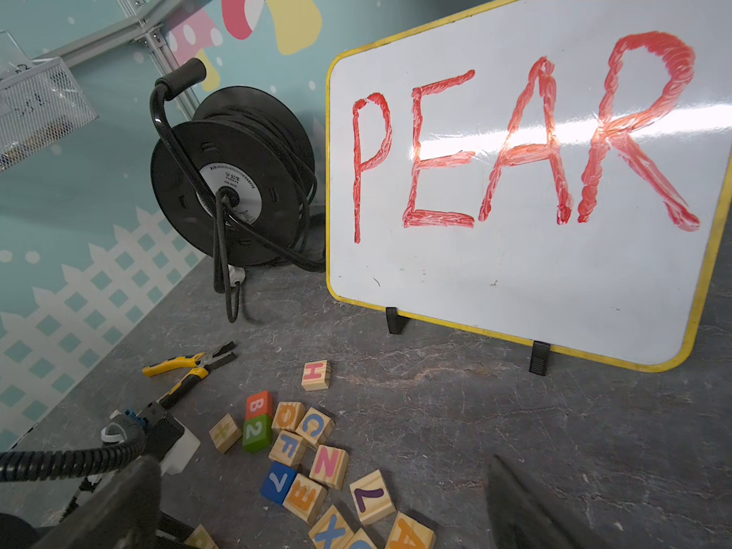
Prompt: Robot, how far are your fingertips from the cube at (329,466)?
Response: roughly 24.9 centimetres

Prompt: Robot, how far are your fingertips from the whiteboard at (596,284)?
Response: roughly 29.8 centimetres

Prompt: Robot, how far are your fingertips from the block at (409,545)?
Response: roughly 21.5 centimetres

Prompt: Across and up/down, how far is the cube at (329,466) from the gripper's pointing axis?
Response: right 0.4 centimetres, then down 19.5 centimetres

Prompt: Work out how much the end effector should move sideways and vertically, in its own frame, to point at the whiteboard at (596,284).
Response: right 22.6 centimetres, then down 3.3 centimetres

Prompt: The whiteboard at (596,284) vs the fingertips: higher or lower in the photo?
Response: higher

